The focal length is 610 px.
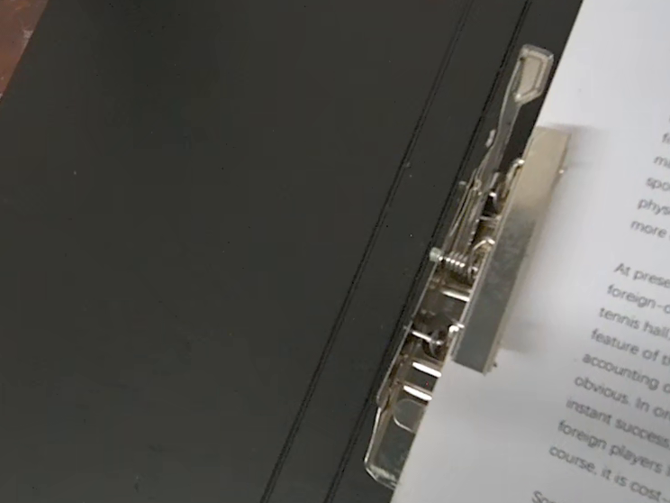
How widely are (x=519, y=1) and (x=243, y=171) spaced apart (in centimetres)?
11.4

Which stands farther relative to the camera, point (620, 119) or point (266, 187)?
point (266, 187)

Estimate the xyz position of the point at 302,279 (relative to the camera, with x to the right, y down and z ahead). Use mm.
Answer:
(-13, 10, 219)

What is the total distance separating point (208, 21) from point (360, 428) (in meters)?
0.189

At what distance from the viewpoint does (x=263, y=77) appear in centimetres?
26.0

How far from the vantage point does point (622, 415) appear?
17.1 cm

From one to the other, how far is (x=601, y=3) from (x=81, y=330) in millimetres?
220

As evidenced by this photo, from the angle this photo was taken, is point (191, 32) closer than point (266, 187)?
No

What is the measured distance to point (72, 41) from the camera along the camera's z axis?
0.317 m

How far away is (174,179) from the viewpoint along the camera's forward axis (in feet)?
0.844

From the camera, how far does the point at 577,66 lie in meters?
0.209

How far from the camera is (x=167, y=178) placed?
258mm

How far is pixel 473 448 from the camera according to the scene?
0.176m

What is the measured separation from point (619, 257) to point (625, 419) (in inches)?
1.69

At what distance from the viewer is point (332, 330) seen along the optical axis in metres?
0.208

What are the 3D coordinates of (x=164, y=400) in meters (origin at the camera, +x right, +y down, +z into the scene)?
(-0.065, 0.053, 0.219)

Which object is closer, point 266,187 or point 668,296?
point 668,296

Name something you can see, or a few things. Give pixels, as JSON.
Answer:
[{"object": "metal clip", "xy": [470, 278]}]
